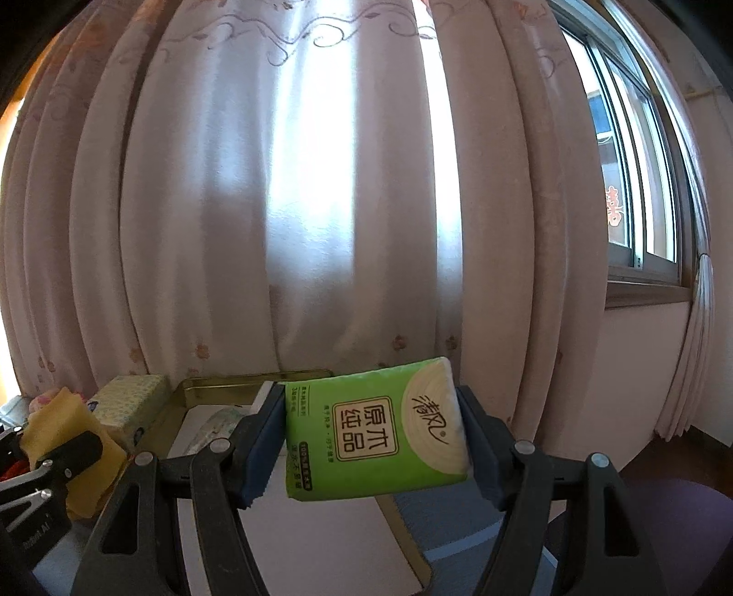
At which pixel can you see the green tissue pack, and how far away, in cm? (375, 424), 9 cm
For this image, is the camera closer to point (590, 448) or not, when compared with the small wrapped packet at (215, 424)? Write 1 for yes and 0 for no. 0
